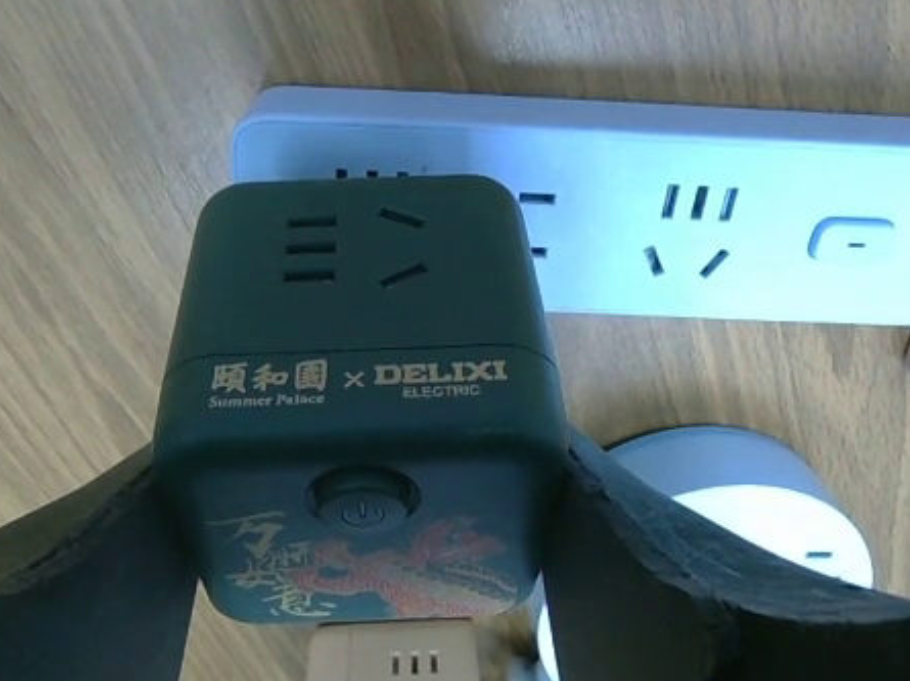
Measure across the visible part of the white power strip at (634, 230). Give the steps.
Real span ≈ 4.7 cm
Endpoints: (631, 313), (641, 104)
Span in pixels = √((641 − 631)² + (313 − 104)²) = 209 px
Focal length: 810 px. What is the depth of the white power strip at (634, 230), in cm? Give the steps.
Depth = focal length × real span / span in pixels = 810 × 4.7 / 209 = 18.2 cm
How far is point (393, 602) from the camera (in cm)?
13.3
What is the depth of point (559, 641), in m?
0.125
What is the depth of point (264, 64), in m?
0.184
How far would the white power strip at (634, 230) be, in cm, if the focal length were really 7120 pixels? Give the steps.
Depth = focal length × real span / span in pixels = 7120 × 4.7 / 209 = 160.1 cm
